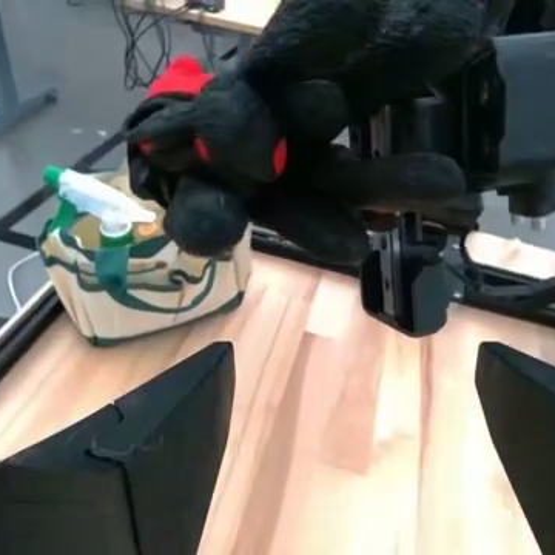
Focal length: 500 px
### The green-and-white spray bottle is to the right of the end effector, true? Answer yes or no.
No.

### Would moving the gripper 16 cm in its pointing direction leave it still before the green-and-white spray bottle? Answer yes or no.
Yes.

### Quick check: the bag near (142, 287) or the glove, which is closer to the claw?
The glove.

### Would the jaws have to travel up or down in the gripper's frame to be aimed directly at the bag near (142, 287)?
Down.

